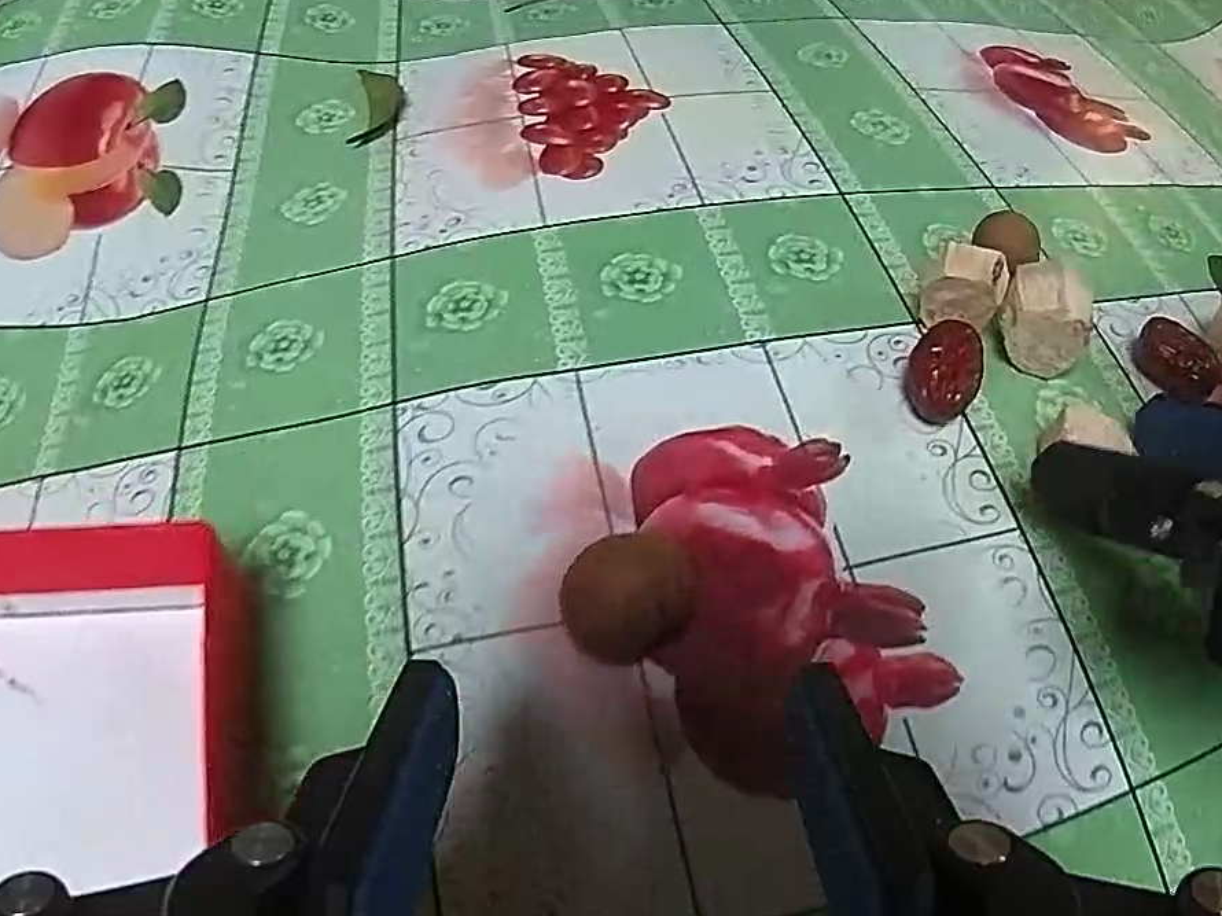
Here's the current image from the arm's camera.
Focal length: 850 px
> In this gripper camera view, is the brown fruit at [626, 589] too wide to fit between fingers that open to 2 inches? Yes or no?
no
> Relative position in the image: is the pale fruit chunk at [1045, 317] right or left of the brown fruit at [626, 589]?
right
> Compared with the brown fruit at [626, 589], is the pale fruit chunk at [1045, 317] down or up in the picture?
up
